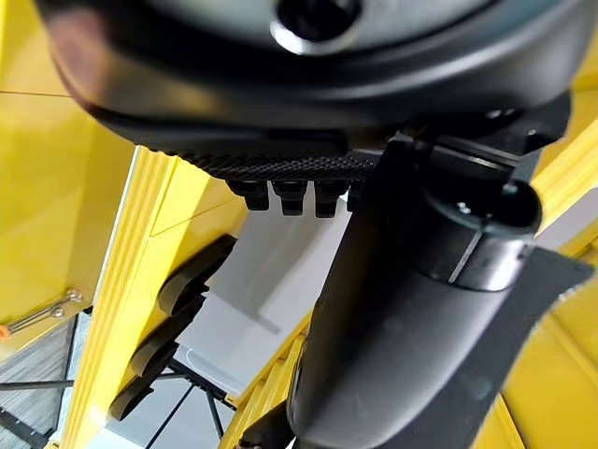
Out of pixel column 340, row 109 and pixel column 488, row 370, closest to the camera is pixel column 340, row 109.
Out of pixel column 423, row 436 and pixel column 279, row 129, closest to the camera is pixel column 279, row 129.
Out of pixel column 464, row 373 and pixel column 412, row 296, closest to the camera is pixel column 412, row 296.
